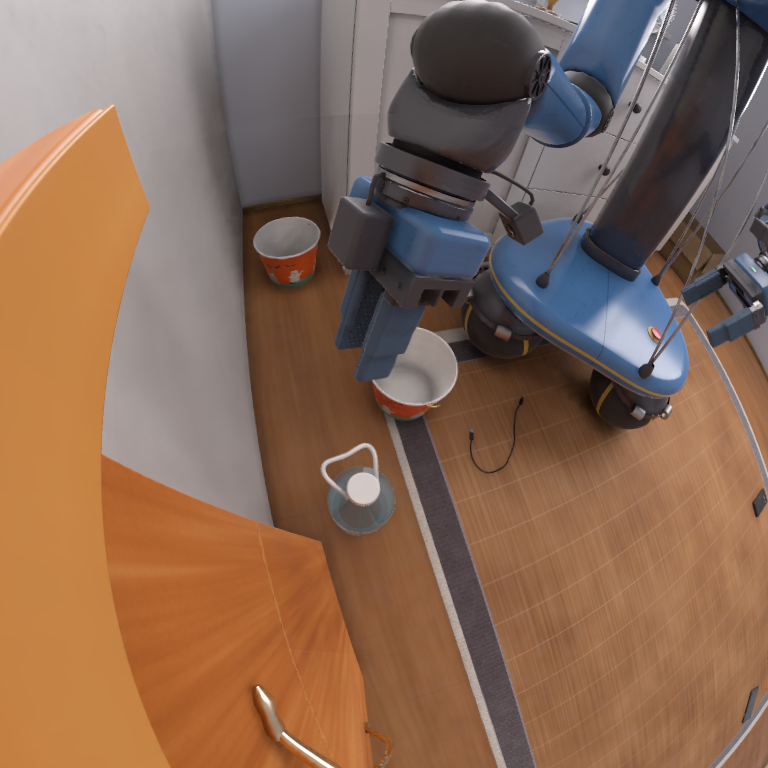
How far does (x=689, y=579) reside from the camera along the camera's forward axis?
1.936 ft

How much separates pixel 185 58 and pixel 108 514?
0.699 metres

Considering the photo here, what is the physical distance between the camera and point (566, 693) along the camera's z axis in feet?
1.545

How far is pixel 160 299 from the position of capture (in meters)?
0.297

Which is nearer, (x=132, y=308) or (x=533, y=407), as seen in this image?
(x=132, y=308)

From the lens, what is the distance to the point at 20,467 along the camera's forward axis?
0.035 feet

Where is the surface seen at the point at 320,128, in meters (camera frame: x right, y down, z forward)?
(-0.201, -0.808, 0.868)

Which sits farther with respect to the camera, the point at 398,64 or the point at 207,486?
the point at 398,64

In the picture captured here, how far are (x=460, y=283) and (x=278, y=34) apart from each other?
3.366 ft

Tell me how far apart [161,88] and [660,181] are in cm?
88.8

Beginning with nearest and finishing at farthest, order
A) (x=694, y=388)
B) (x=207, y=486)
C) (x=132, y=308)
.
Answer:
(x=132, y=308), (x=207, y=486), (x=694, y=388)

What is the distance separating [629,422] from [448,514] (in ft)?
1.602

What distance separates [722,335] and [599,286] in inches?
15.83

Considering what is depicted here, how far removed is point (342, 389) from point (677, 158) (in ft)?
2.988

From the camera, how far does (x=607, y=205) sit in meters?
0.607

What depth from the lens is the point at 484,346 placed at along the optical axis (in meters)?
0.764

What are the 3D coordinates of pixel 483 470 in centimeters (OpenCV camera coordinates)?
(21.8, 19.0, 71.8)

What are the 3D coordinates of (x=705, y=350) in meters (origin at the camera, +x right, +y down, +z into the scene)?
(1.371, -0.143, 1.008)

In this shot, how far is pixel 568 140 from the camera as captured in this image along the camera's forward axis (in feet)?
0.838

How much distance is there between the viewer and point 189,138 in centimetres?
40.5

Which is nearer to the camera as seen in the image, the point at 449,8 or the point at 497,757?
the point at 449,8

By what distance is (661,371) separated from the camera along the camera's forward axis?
0.561 meters

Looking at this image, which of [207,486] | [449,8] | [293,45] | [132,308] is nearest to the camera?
[449,8]
